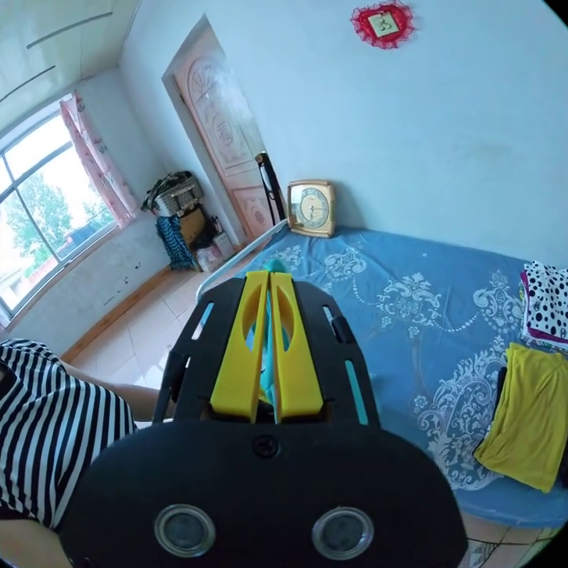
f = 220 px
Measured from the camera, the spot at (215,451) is 0.04 m away.
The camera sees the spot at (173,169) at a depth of 2.77 m.
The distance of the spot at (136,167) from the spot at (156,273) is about 1.80 m.
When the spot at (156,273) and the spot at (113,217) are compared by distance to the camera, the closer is the spot at (113,217).
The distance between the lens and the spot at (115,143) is 2.27 m.
